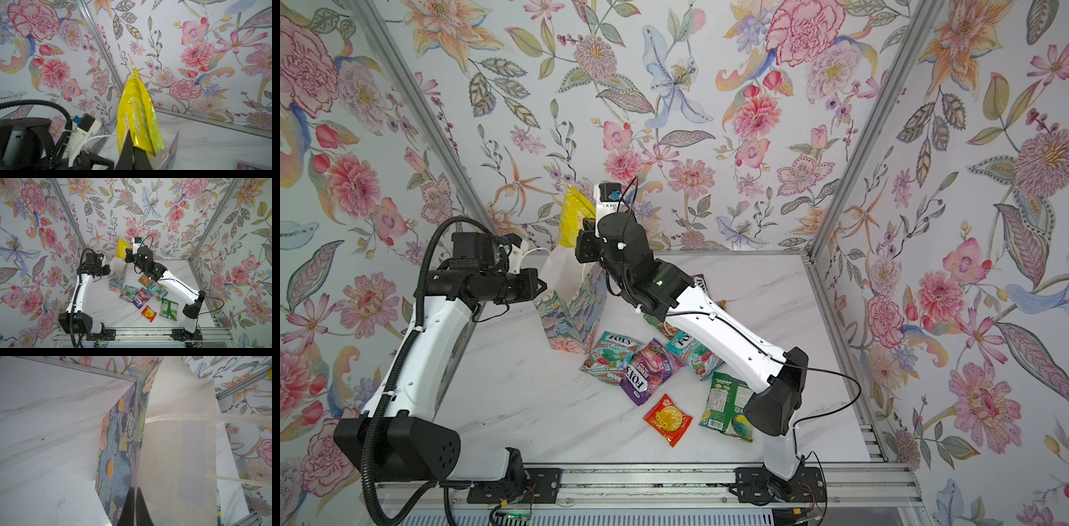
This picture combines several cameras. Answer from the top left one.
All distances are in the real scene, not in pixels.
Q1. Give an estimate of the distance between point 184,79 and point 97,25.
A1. Measured point to point, point 184,79 and point 97,25 are 56.8 cm apart.

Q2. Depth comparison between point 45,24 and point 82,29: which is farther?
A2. Ranking point 45,24 and point 82,29 by depth, the farther comes out as point 82,29.

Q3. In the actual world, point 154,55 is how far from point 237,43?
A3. Point 154,55 and point 237,43 are 29.6 cm apart.

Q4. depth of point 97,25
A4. Point 97,25 lies at roughly 56.9 cm from the camera.

